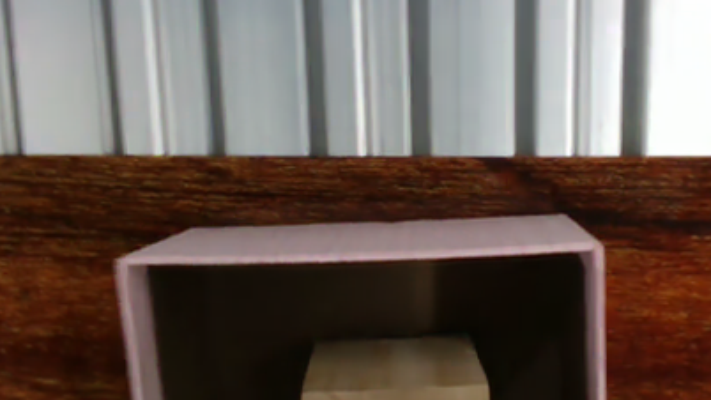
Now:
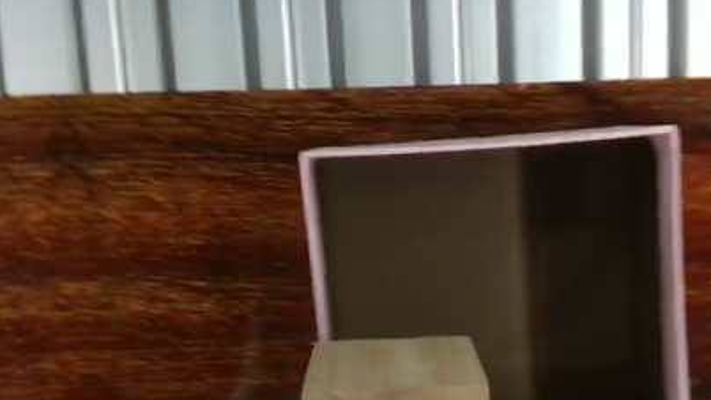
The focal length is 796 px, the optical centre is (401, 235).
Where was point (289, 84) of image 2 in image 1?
[156, 144]
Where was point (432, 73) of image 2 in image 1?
[330, 134]
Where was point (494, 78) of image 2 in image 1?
[406, 145]
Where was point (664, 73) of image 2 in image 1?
[615, 149]
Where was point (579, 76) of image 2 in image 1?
[510, 147]
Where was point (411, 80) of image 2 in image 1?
[305, 144]
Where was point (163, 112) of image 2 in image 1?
[5, 179]
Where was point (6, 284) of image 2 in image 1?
out of view
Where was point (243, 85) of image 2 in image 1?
[101, 148]
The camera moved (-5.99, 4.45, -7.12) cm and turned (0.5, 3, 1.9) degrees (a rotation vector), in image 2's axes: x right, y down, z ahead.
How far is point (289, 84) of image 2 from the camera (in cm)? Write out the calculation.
In image 1: (156, 144)
Lens distortion: small
Without the rotation = (156, 144) rotated by (-0.5, -3, -1.9) degrees = (107, 158)
Disparity in x = 107 − 289 = -182 px
Pixels from centre = 107 − 401 = -294 px
Depth = (focal length × move right − pixels from centre × move ahead) / disparity = (796 × (-5.99) − (-294) × (-7.12)) / (-182) = (-4768.04 − 2093.28) / (-182) = -6861.32 / (-182) = 37.7 cm
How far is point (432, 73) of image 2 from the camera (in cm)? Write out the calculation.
In image 1: (330, 134)
Lens distortion: small
Without the rotation = (330, 134) rotated by (-0.5, -3, -1.9) degrees = (285, 144)
Disparity in x = 285 − 432 = -147 px
Pixels from centre = 285 − 401 = -116 px
Depth = (focal length × move right − pixels from centre × move ahead) / disparity = (796 × (-5.99) − (-116) × (-7.12)) / (-147) = (-4768.04 − 825.92) / (-147) = -5593.96 / (-147) = 38.1 cm
